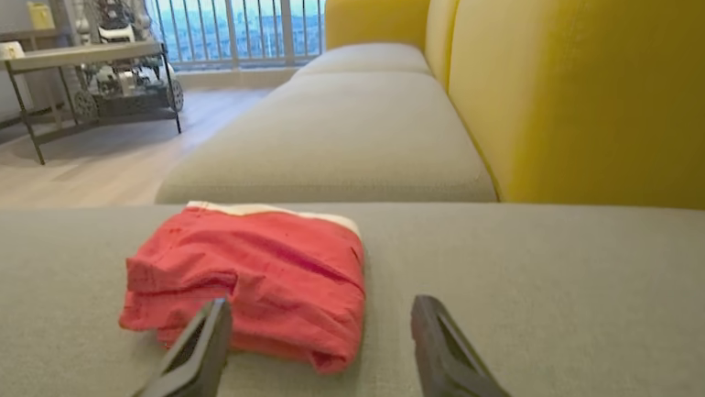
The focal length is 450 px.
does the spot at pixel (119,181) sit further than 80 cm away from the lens yes
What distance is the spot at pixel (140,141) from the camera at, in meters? It's about 2.398 m away.
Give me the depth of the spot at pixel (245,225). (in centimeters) I'd say 32.6 cm.
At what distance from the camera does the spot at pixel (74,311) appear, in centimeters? Somewhere near 31.4 cm.
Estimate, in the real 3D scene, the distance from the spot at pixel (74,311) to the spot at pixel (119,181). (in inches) Somewhere around 66.2 in.
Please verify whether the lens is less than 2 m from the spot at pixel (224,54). no
